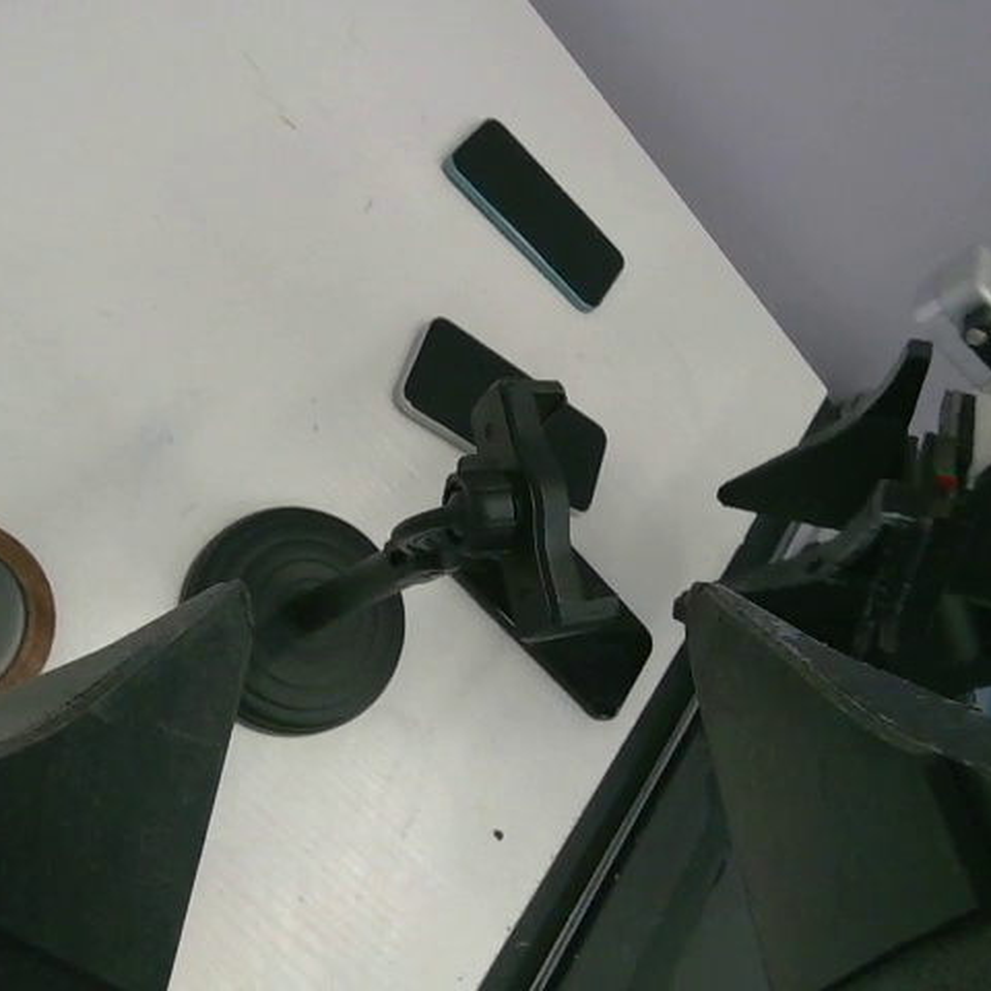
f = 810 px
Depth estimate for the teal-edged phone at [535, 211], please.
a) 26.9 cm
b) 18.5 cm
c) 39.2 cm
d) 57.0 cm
d
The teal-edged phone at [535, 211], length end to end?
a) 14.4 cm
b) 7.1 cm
a
